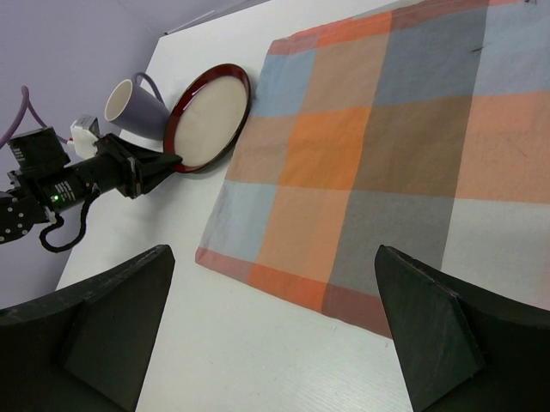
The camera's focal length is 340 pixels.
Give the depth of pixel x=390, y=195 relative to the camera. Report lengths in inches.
13.5
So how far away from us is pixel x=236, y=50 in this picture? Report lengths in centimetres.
60.4
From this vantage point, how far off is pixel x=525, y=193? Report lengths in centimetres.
27.4
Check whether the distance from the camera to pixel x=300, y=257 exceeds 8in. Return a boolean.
True
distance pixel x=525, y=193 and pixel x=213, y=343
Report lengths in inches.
14.3
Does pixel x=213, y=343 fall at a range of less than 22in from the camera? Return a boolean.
True
